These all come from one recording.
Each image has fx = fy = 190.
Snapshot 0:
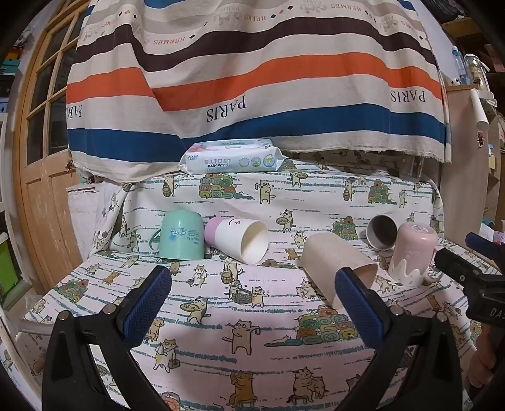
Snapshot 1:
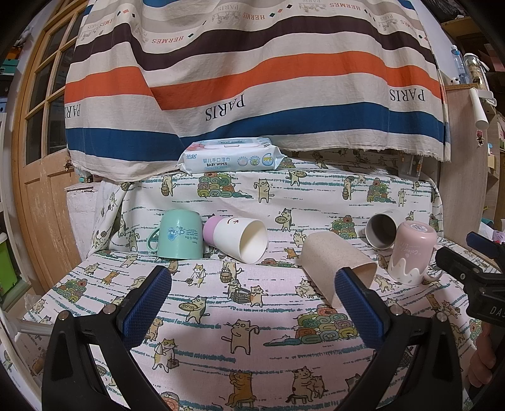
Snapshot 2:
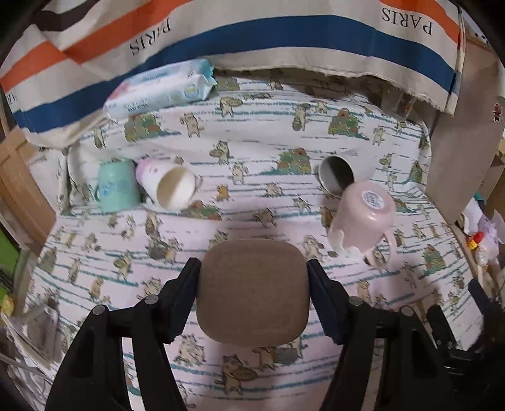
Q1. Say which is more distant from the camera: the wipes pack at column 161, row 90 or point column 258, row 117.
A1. point column 258, row 117

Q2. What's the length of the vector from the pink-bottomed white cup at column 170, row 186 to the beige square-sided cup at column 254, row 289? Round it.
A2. 30cm

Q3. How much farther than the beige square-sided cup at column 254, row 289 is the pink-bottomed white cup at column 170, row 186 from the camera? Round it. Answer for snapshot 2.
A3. 25cm

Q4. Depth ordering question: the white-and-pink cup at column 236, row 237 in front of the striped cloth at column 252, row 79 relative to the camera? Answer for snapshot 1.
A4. yes

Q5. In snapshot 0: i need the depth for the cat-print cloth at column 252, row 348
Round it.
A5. 17cm

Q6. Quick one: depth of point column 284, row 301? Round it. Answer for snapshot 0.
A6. 24cm

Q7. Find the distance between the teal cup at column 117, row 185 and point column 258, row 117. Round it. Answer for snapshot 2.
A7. 28cm

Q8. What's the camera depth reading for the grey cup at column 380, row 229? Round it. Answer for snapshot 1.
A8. 40cm

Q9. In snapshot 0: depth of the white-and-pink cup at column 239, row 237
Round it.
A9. 30cm

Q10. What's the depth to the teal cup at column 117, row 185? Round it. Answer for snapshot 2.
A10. 29cm

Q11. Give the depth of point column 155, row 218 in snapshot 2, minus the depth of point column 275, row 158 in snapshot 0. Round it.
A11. -9cm

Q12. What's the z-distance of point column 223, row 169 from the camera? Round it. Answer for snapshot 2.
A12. 38cm

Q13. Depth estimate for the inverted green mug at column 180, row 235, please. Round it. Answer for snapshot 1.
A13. 32cm

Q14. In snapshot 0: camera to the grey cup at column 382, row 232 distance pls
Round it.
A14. 39cm

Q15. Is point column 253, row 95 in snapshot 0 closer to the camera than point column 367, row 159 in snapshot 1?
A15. yes

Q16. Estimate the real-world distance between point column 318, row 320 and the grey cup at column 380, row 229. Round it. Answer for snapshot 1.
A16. 32cm

